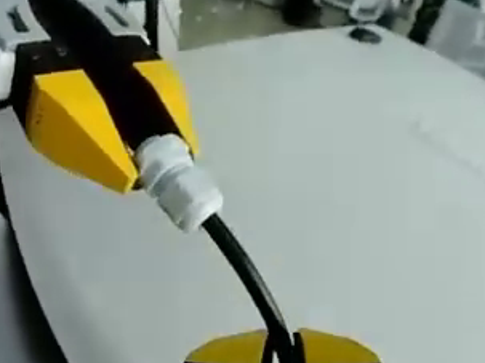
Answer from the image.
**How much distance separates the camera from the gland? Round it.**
Roughly 4 inches.

